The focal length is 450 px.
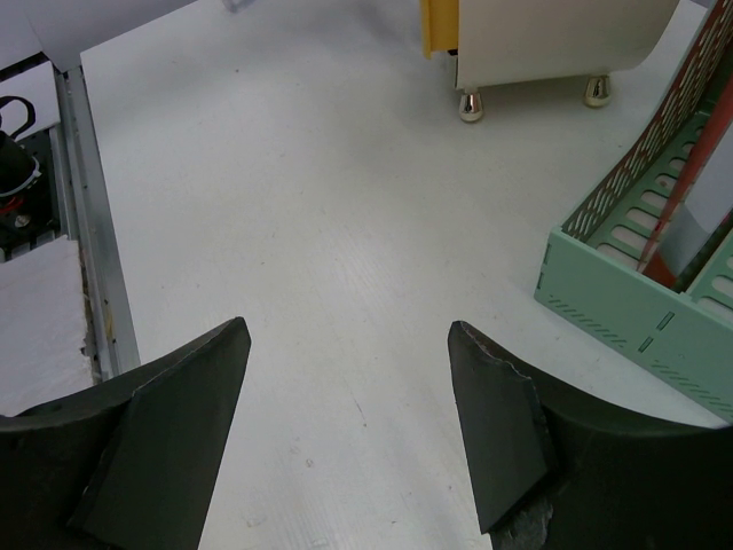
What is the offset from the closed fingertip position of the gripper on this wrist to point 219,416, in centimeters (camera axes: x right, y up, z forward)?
(-3.4, -2.1, -2.6)

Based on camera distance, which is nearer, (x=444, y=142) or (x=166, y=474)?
(x=166, y=474)

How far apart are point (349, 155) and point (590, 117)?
0.810ft

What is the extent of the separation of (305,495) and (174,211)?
1.089 ft

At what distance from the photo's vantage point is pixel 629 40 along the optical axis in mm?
368

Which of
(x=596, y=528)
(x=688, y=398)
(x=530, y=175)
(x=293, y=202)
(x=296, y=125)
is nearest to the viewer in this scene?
(x=596, y=528)

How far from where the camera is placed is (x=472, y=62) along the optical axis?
39.2 centimetres

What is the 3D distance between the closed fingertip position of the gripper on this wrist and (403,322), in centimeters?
22.2

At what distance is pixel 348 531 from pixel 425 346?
0.462 ft

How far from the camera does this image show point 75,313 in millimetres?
435

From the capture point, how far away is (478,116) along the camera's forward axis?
0.467 m

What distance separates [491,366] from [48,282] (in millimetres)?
513

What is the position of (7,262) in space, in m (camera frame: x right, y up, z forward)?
(-0.401, 0.021, 0.495)

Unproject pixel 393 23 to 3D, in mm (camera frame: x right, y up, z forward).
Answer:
(36, 347, 598)

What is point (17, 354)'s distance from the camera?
0.423 meters

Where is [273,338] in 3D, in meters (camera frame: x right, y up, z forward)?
(-0.080, -0.048, 0.383)

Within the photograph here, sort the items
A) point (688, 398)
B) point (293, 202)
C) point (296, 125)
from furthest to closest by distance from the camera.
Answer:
point (296, 125)
point (293, 202)
point (688, 398)

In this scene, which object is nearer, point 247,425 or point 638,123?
point 247,425

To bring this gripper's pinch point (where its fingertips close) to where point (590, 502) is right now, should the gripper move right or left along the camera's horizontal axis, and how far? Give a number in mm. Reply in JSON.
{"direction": "right", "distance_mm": 36}

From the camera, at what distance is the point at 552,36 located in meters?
0.364

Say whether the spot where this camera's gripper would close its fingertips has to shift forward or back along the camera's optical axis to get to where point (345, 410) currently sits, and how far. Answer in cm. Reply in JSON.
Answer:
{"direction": "forward", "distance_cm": 18.9}

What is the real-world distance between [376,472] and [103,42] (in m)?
0.811

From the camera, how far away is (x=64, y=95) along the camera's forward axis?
68.4 centimetres

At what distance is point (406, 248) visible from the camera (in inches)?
15.97

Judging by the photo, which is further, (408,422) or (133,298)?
(133,298)

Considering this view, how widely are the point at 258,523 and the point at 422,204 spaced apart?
298mm

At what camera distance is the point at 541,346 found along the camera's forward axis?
0.336 meters
